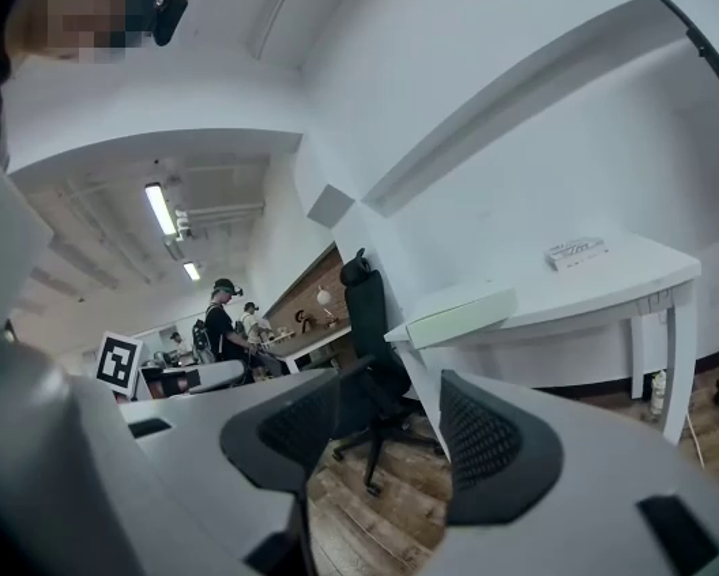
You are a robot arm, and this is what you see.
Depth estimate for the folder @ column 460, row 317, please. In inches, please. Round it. About 16 in.
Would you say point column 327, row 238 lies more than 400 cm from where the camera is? No.
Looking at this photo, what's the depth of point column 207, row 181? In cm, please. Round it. About 248 cm.
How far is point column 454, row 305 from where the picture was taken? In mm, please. About 427 mm.
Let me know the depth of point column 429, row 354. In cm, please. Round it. About 121 cm.
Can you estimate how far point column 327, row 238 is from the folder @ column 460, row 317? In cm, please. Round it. About 156 cm.
